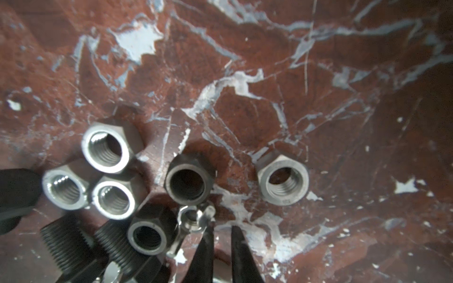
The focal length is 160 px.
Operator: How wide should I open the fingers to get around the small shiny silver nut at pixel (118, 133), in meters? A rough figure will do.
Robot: Looks like 0.03 m.
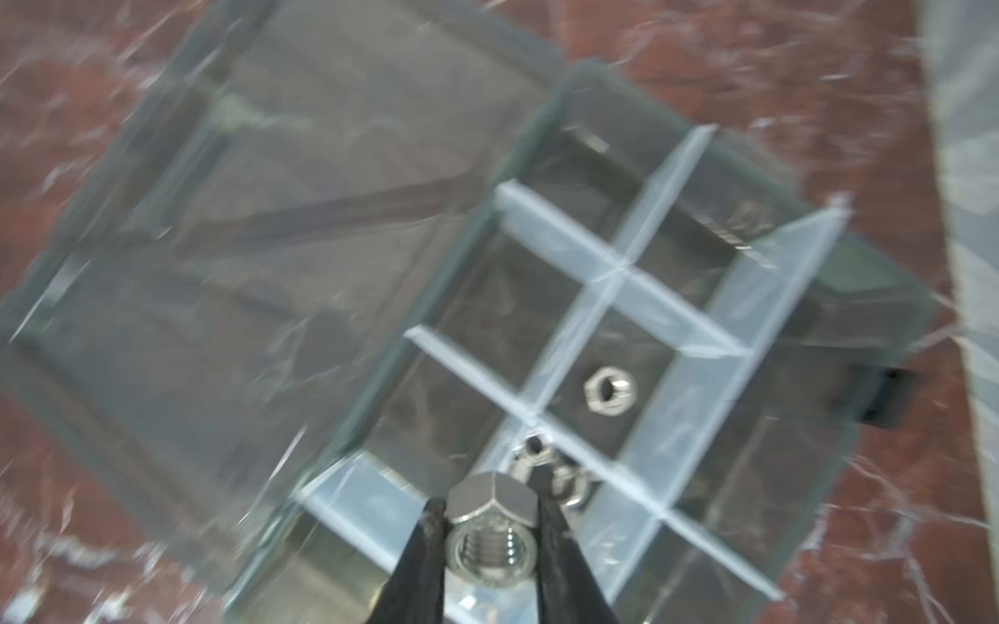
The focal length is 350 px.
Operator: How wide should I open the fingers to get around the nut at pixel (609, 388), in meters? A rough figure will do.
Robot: Looks like 0.03 m.
